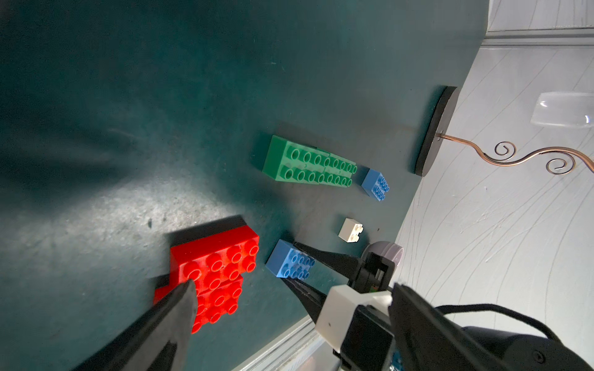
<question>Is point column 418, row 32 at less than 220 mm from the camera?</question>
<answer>Nope.</answer>
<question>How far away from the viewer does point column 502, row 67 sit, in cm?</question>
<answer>60.0 cm.</answer>
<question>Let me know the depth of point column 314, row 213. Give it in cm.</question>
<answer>26.2 cm.</answer>
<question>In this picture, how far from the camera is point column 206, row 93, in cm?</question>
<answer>12.3 cm.</answer>
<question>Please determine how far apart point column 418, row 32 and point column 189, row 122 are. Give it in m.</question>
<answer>0.331 m.</answer>
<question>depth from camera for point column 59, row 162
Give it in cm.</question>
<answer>9.1 cm.</answer>
